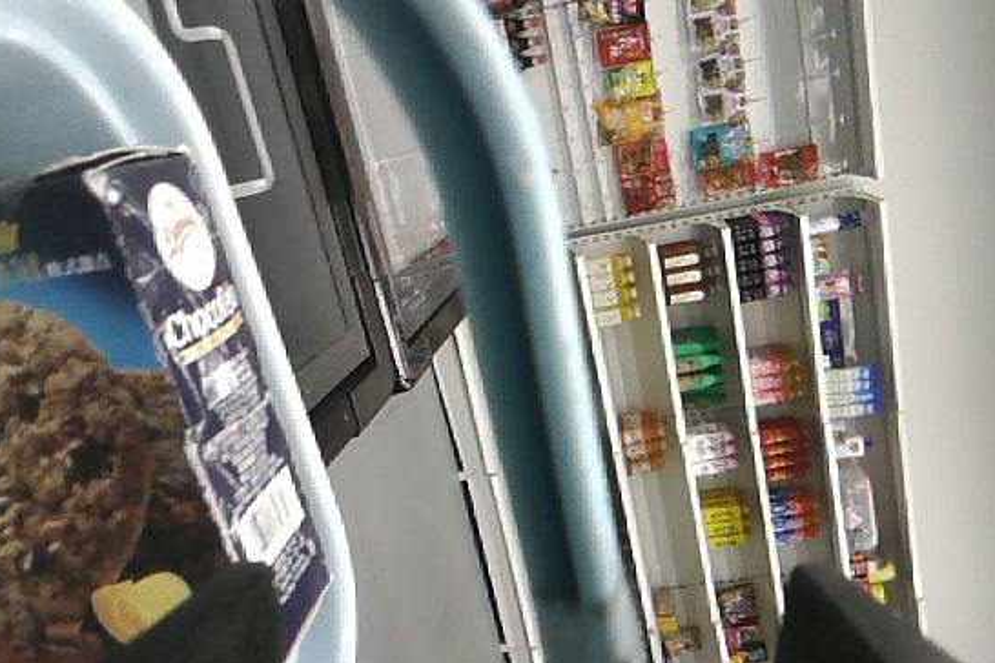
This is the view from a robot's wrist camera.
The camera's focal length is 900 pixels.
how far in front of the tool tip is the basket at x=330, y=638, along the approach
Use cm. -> About 13.0 centimeters along the axis.
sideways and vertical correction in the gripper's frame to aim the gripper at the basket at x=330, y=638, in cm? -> It's 6.2 centimeters left and 9.8 centimeters down.
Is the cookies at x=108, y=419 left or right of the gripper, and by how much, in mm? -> Maybe 98 millimeters left.
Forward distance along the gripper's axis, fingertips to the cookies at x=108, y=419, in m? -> 0.093 meters from the fingertips.
